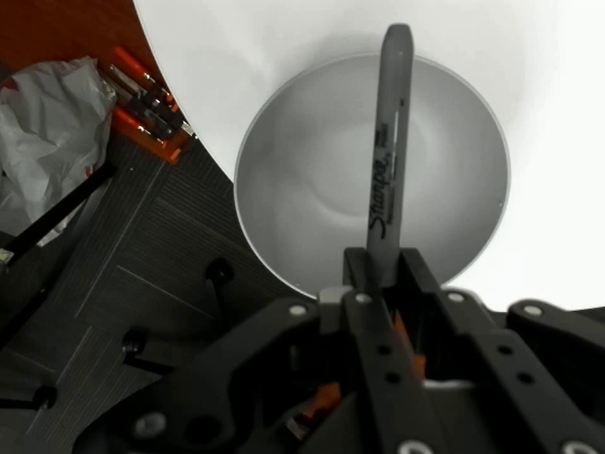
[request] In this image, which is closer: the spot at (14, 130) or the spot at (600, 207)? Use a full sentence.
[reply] Of the two, the spot at (14, 130) and the spot at (600, 207), the one nearest the camera is the spot at (600, 207).
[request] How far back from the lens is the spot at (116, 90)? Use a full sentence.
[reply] The photo places the spot at (116, 90) at a depth of 106.3 cm.
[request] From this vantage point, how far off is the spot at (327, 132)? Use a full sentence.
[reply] In camera coordinates, the spot at (327, 132) has a depth of 32.4 cm.
